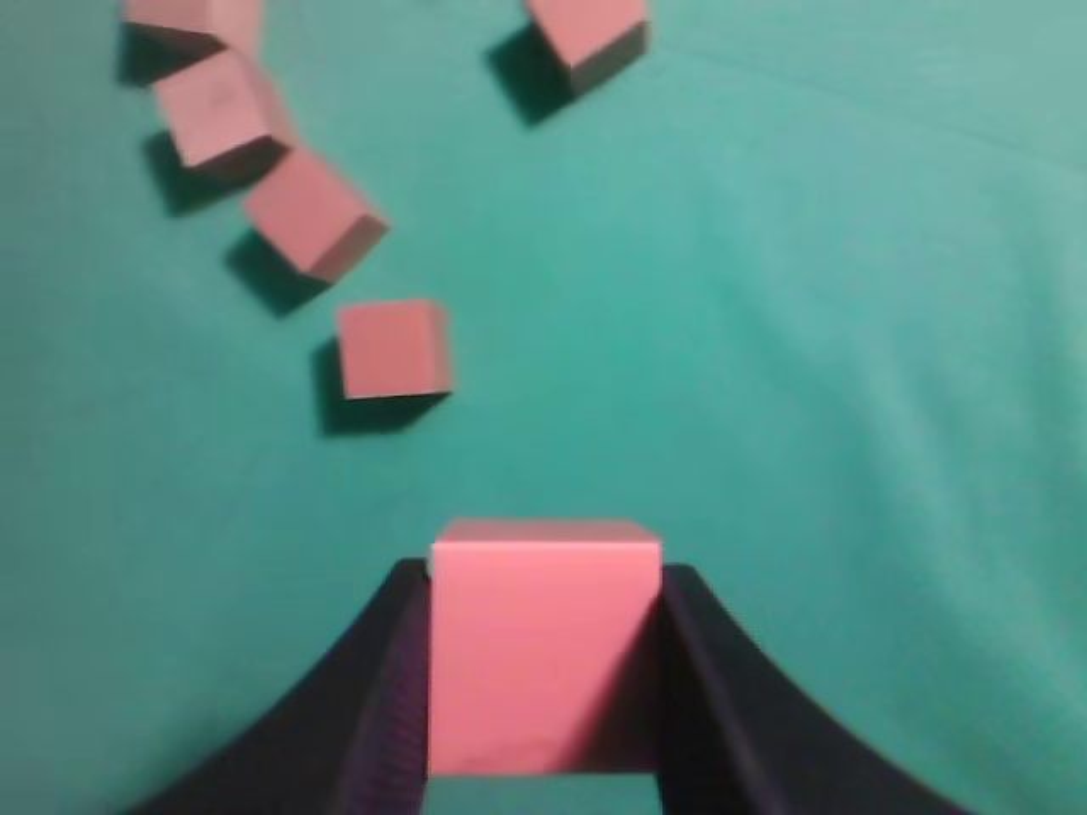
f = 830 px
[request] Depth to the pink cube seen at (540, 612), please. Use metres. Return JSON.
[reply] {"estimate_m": 0.110}
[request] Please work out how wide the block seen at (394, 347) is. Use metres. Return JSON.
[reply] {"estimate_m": 0.036}
